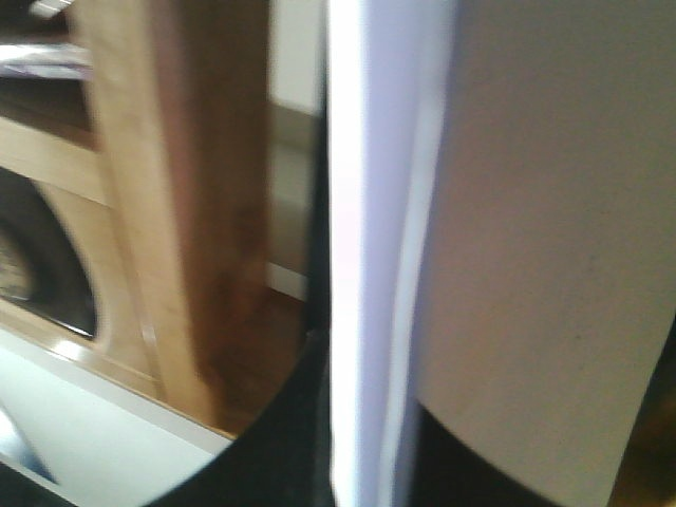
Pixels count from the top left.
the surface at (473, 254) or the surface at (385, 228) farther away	the surface at (473, 254)
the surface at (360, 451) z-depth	84 mm
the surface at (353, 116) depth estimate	67 mm
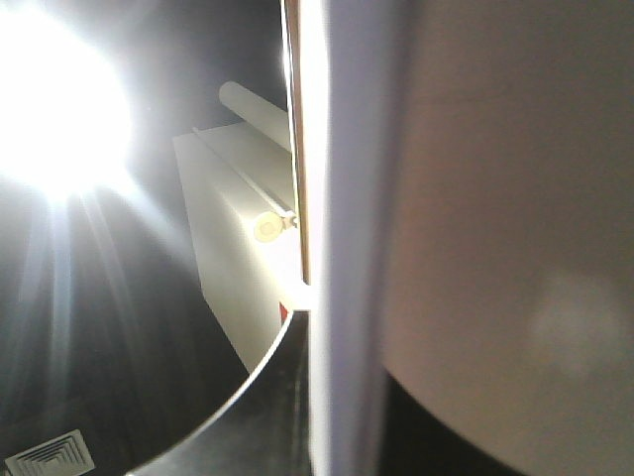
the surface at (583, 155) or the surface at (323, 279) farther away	the surface at (583, 155)
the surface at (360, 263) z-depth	72 mm
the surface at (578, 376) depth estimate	283 mm
